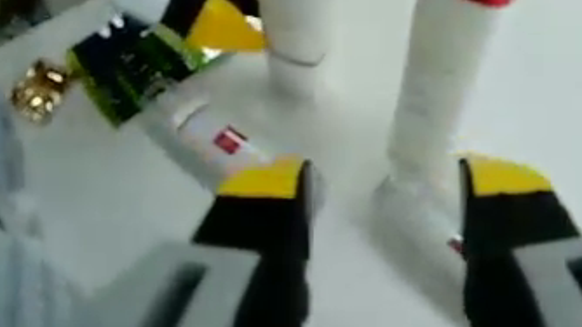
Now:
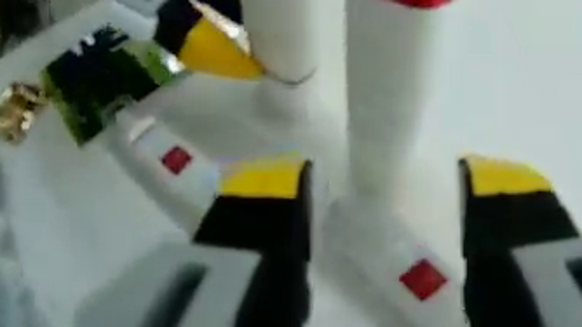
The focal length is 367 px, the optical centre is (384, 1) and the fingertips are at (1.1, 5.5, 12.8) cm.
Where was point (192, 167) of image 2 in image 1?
[246, 147]
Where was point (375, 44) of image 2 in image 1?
[438, 35]
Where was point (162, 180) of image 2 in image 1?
[213, 160]
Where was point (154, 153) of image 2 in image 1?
[205, 134]
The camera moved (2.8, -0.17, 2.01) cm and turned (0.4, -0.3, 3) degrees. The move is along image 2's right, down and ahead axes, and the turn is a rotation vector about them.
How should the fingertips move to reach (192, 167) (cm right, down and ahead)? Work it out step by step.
In image 1: (246, 147)
Lens distortion: too large to triangulate
Depth by eye ≈ 15.2 cm
Right of the camera ≈ -9.6 cm
Down from the camera ≈ 8.4 cm
From the fingertips = (right, down, depth) − fingertips = (-9.6, 8.4, 15.2) − (1.1, 5.5, 12.8) = (-10.7, 2.9, 2.4) cm
Between the fingers? no
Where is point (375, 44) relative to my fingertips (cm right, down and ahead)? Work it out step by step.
In image 1: (438, 35)
Lens distortion: small
With the camera's turn undone = (438, 35) rotated by (-0.4, 0.3, -3) degrees = (442, 35)
Parallax in x = 442 − 375 = 67 px
Pixels from centre = 442 − 384 = 58 px
Depth = (focal length × move right − pixels from centre × move ahead) / parallax = (367 × 2.8 − 58 × 2.01) / 67 = (1027.6 − 116.58) / 67 = 911.02 / 67 = 13.6 cm
Right of the camera = (x − centre x) × depth / focal length = (375 − 384) × 13.6 / 367 = -0.3 cm
Down from the camera = (y − centre y) × depth / focal length = (44 − 1) × 13.6 / 367 = 1.6 cm
From the fingertips = (right, down, depth) − fingertips = (-0.3, 1.6, 13.6) − (1.1, 5.5, 12.8) = (-1.4, -3.9, 0.8) cm
Between the fingers? no
